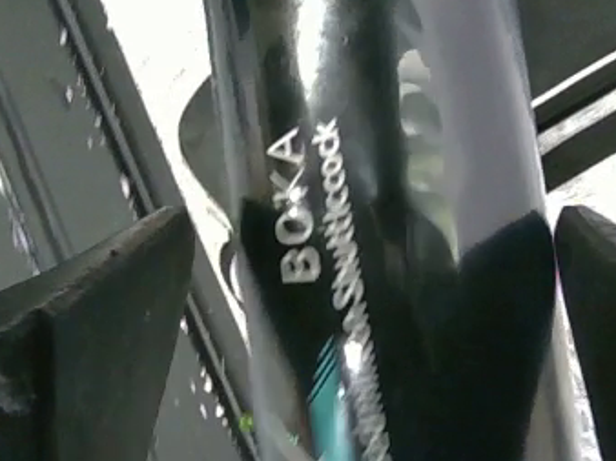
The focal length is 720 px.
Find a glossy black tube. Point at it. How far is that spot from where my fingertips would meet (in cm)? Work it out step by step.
Where the fingertips would meet: at (368, 226), depth ~ 14.9 cm
Glossy black tube: at (416, 434), depth ~ 11.7 cm
Ahead = object depth - fingertip depth = 11.7 - 14.9 = -3.2 cm
Right of the fingertips ~ 0.8 cm
Down from the fingertips ~ 3.0 cm
Total distance = sqrt(ahead**2 + right**2 + down**2) = sqrt((-3.2)**2 + 0.8**2 + 3.0**2) = 4.5 cm
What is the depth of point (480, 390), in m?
0.119
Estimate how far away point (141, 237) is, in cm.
12.4
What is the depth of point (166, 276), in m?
0.135
